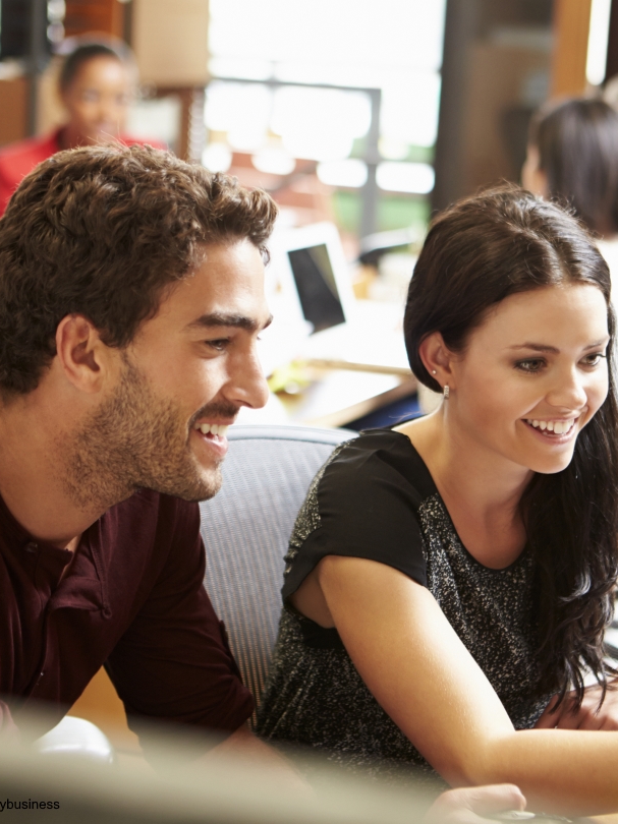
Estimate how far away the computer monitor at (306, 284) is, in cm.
330.1
